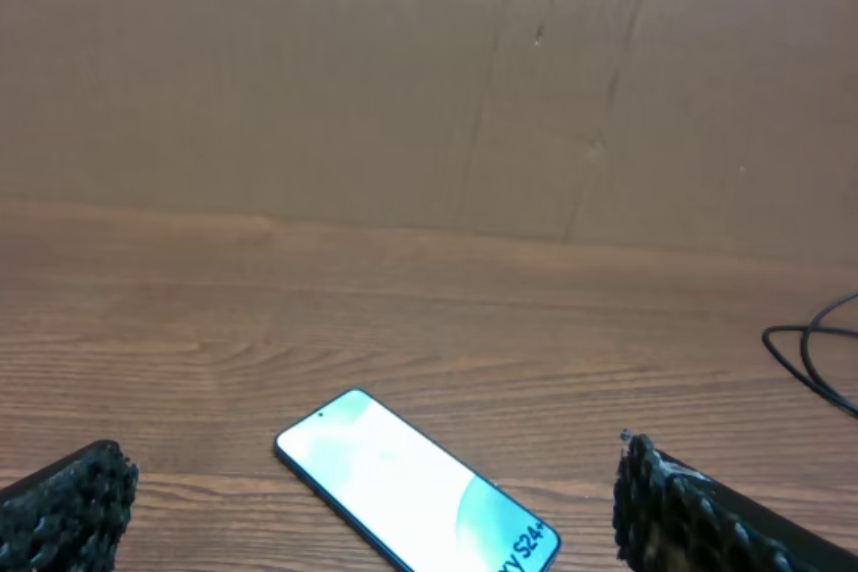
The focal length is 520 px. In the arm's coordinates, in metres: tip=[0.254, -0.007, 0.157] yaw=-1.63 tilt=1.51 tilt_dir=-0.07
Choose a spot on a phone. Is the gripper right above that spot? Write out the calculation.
Phone: at (445, 525)
Where the gripper would land: below the picture
Error right in the picture ~ 0.057 m
Error up in the picture ~ 0.109 m
Picture right, in the arm's axes = (cos(yaw), sin(yaw)) = (cos(-1.63), sin(-1.63)) = (-0.059, -0.998)
Picture up, in the arm's axes = (-sin(yaw), cos(yaw)) = (0.998, -0.059)
Move = error right * picture right + error up * picture up = 0.057 * (-0.059, -0.998) + 0.109 * (0.998, -0.059) = (0.105, -0.063) m
Goal = tip + move = (0.254, -0.007) + (0.105, -0.063) = (0.359, -0.070) m
Distance to move = sqrt(0.105**2 + (-0.063)**2) = 0.122 m
Lined up (within 0.02 m)? 0.122 >= 0.02, so no
